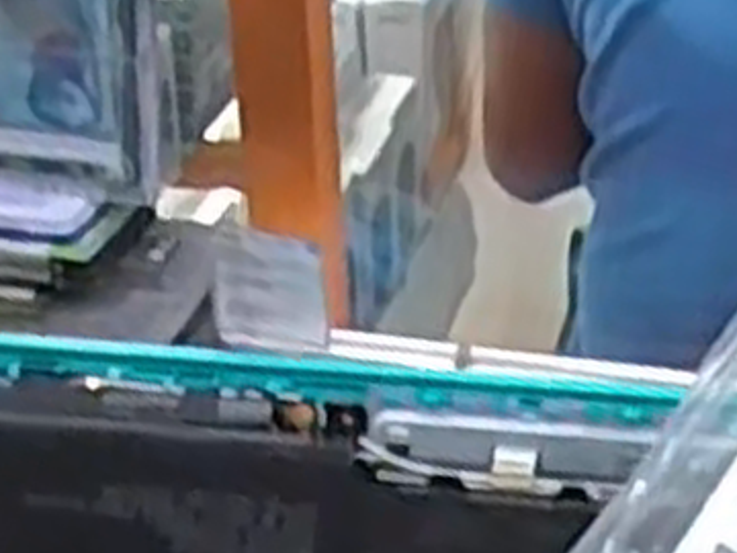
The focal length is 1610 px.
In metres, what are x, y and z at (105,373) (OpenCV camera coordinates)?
(-0.057, 0.021, 0.343)

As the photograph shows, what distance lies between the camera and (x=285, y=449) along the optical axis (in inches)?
13.05

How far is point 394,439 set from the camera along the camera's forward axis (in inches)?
13.02

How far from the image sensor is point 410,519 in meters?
0.325

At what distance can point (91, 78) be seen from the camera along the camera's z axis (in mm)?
661

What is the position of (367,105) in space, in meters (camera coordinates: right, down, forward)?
(-0.001, -0.112, 1.061)

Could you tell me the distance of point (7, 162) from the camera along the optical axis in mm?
703

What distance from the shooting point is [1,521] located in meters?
0.345

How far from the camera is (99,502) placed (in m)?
0.340

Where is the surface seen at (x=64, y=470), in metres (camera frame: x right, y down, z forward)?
(-0.065, 0.041, 0.340)

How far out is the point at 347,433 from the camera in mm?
330

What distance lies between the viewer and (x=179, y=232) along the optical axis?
715 millimetres
